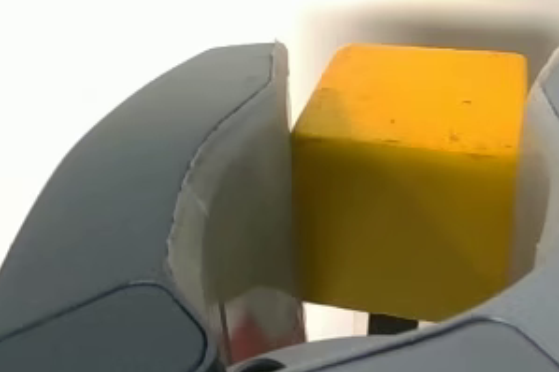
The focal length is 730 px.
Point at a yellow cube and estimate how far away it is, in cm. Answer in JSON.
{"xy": [410, 174], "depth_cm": 12.1}
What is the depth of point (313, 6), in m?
0.218
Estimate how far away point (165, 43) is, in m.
0.235
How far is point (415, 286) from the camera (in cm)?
13.0
